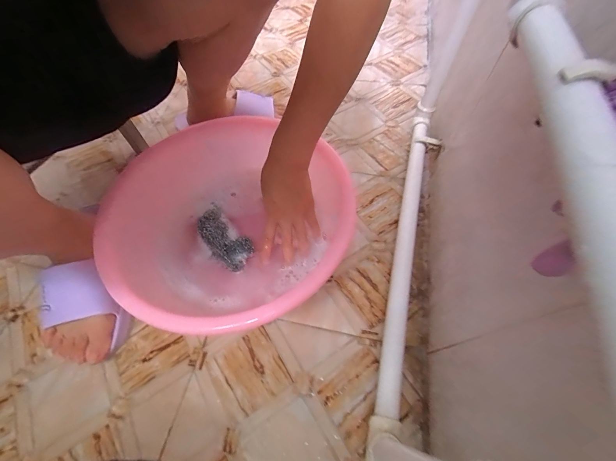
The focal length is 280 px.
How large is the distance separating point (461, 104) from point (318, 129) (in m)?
0.263

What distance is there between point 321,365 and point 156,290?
0.253m

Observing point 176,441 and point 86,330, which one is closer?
point 176,441

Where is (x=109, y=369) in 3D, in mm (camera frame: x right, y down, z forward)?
(-271, 189, 380)

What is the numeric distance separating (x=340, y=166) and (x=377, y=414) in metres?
0.307

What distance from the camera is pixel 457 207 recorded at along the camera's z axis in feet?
1.341

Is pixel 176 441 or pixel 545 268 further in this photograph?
pixel 176 441

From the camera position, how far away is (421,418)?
332 millimetres

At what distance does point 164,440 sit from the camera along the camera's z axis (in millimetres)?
335

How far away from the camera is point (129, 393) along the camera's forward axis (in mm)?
362

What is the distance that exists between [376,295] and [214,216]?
0.933 feet

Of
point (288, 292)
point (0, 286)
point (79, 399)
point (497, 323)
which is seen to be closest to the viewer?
point (497, 323)

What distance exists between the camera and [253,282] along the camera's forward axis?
0.411 meters

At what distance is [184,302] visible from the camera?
390 millimetres

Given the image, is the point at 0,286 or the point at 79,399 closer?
the point at 79,399

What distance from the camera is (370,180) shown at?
20.72 inches

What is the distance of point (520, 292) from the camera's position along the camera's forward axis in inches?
8.54

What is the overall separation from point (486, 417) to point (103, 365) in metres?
0.453

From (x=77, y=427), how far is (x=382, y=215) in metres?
0.516

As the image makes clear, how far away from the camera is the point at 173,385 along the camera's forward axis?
0.367 m

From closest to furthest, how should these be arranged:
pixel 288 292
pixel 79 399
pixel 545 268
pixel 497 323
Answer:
1. pixel 545 268
2. pixel 497 323
3. pixel 288 292
4. pixel 79 399

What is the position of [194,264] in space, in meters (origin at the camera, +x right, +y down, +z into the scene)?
(-0.175, 0.052, 0.428)

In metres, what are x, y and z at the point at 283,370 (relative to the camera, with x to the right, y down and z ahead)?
(-0.033, 0.187, 0.372)
